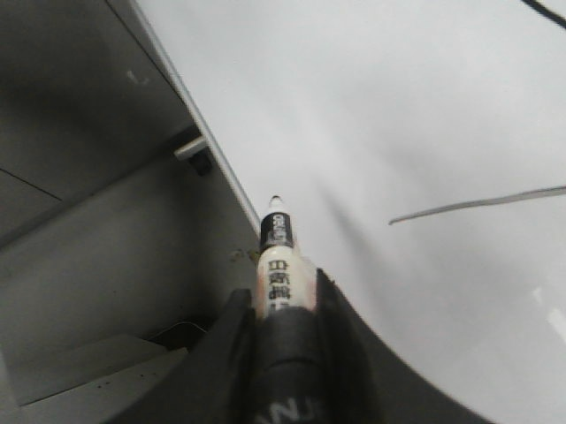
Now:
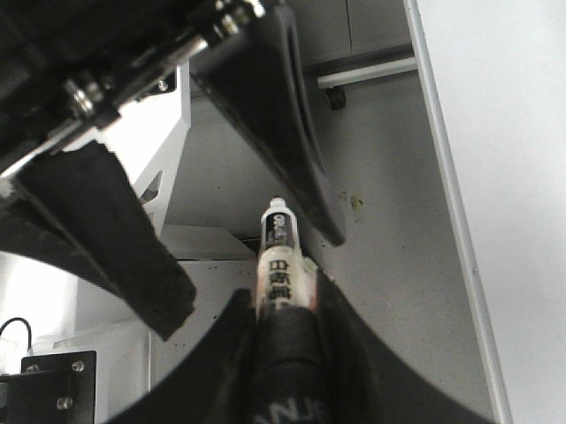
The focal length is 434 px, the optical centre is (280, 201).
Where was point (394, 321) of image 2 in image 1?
hidden
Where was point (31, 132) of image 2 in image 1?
out of view
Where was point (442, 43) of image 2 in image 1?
[207, 98]
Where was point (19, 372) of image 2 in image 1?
out of view
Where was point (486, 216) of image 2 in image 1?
hidden
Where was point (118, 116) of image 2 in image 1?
out of view
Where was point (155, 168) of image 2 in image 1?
out of view
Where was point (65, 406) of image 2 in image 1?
out of view
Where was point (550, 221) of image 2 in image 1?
[324, 227]
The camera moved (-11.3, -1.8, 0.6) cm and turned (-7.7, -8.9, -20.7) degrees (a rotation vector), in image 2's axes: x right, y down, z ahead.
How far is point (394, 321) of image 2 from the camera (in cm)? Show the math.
Same point in image 1: hidden, so can't triangulate
Depth by eye ≈ 101.3 cm
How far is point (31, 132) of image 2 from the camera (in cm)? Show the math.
Same point in image 1: out of view, so can't triangulate
Depth by eye ≈ 11.4 cm
